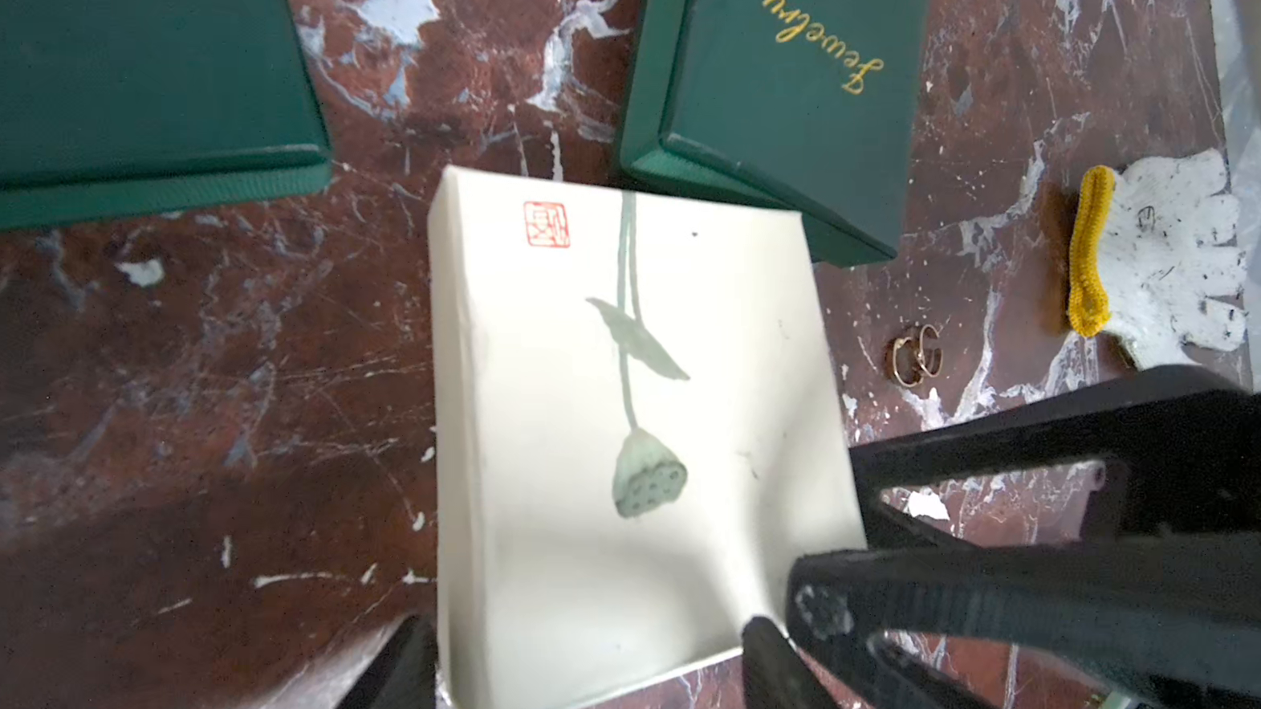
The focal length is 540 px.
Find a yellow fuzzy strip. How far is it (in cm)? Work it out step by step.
Location: (1088, 295)
Endpoints: (1088, 336), (1094, 167)
Apparent span = sqrt((1094 - 1088)^2 + (336 - 167)^2) = 169 px
Real span ≈ 7.9 cm
Depth = focal length * real span / apparent span = 540 * 7.9 / 169 = 25.2 cm
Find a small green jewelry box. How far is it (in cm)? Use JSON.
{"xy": [771, 97], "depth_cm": 13.2}
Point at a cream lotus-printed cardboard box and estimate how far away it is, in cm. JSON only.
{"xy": [643, 462], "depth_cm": 10.0}
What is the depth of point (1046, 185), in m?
0.268
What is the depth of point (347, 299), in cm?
12.2
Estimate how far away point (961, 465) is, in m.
0.121
